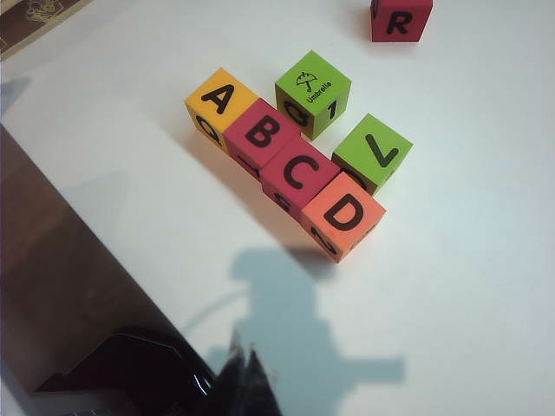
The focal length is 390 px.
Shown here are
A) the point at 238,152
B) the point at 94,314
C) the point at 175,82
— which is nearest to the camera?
the point at 238,152

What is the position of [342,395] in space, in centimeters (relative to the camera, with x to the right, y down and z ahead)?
(5.0, 15.7, 33.0)

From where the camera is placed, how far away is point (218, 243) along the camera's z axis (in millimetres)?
373

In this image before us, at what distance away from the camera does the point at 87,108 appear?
42.3 centimetres

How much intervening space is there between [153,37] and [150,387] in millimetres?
788

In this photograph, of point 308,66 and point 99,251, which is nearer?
point 308,66

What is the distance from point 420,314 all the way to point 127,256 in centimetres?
27.3

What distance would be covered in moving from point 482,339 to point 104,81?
45.3cm

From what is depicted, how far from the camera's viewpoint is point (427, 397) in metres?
0.327

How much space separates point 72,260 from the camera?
1.162 meters

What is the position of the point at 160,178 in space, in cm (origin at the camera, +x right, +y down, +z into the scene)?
(-12.2, -2.9, 39.6)

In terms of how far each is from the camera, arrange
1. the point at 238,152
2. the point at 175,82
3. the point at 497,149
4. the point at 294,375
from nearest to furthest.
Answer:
1. the point at 294,375
2. the point at 238,152
3. the point at 497,149
4. the point at 175,82

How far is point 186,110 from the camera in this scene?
41.9 centimetres

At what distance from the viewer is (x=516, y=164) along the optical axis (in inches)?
15.29

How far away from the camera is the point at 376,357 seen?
0.338 meters

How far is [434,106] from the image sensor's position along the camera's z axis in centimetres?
41.1

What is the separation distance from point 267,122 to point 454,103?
0.203 m

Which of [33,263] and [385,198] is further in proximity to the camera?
[33,263]

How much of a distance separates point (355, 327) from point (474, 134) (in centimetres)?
22.7

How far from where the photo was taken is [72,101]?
1.399 ft

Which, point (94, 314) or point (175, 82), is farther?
point (94, 314)

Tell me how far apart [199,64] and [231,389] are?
0.413 m

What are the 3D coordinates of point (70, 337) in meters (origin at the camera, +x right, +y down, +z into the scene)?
(-0.587, 0.363, 1.099)
